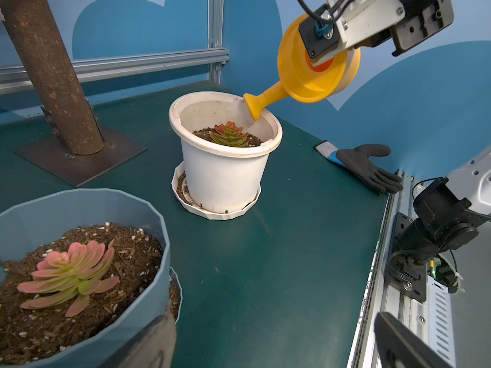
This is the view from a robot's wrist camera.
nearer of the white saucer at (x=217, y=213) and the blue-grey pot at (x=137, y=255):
the blue-grey pot
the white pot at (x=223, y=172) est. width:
15.3 centimeters
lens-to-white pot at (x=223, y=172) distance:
29.2 centimeters
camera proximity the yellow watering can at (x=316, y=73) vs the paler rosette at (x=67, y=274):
the paler rosette
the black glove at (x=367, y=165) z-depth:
54.1 centimeters
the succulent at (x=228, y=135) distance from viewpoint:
31.8 centimeters
